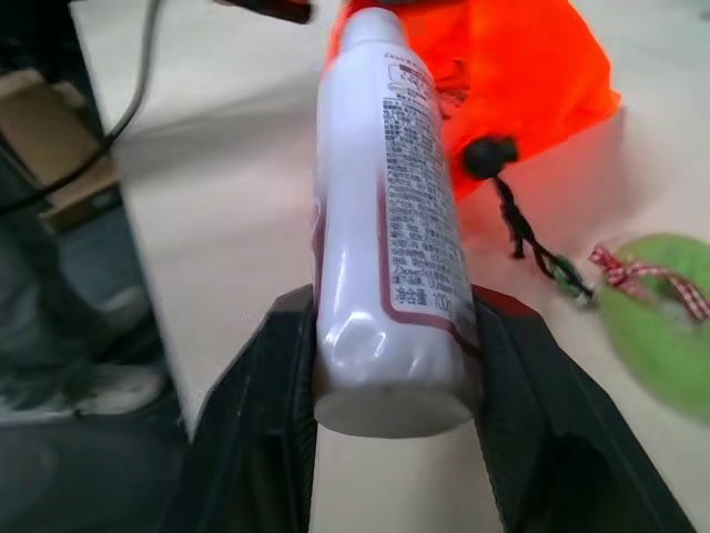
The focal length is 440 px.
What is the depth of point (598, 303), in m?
0.168
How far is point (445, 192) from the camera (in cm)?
9.7
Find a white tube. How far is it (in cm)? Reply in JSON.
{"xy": [383, 233], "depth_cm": 7.9}
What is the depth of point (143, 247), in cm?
22.0
